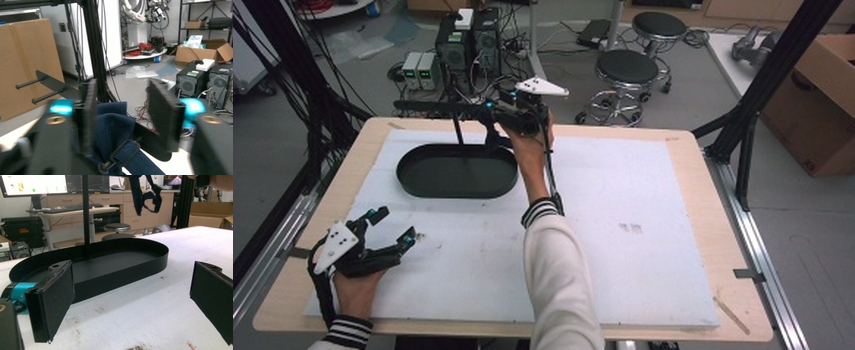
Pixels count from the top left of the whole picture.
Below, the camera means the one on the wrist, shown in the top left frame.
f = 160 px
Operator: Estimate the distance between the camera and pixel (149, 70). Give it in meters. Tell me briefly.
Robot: About 2.46m.
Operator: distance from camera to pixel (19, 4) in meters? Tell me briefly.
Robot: About 0.90m.
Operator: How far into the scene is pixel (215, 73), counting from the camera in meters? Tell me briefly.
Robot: Approximately 1.40m.
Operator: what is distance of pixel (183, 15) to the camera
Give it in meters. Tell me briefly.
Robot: Looks like 2.91m.
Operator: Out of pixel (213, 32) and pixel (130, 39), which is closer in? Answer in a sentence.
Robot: Pixel (213, 32) is in front.
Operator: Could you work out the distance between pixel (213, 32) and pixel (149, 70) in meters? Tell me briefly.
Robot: Approximately 1.12m.
